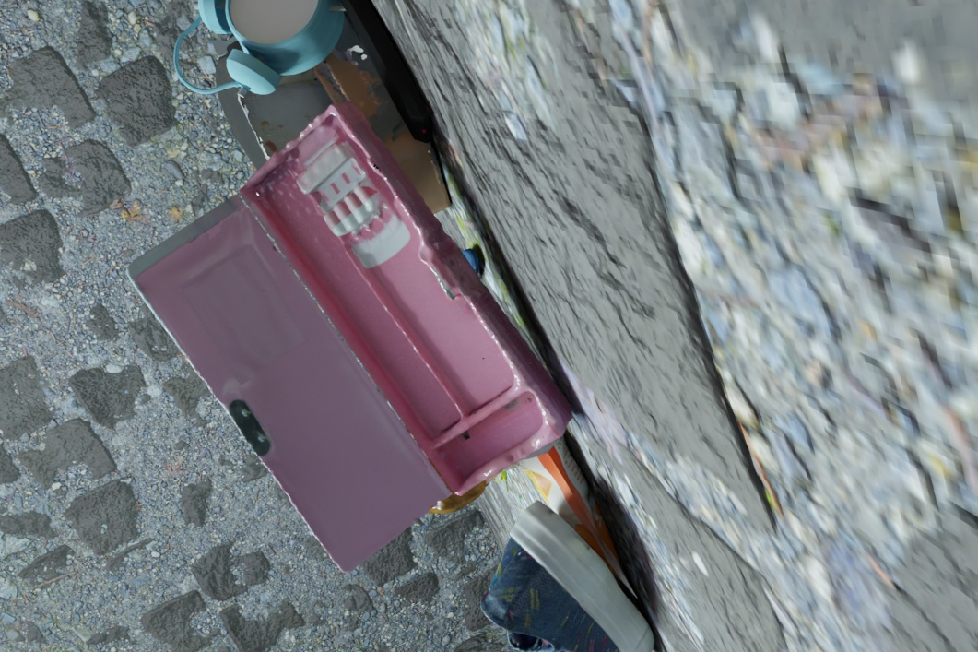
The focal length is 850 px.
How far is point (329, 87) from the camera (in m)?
0.54
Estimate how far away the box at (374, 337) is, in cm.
51.1
